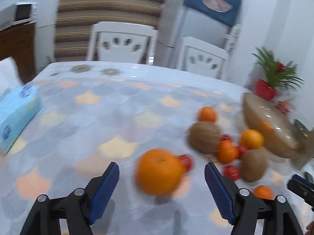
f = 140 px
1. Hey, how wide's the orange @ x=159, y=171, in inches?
2.0
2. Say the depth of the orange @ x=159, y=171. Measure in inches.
5.4
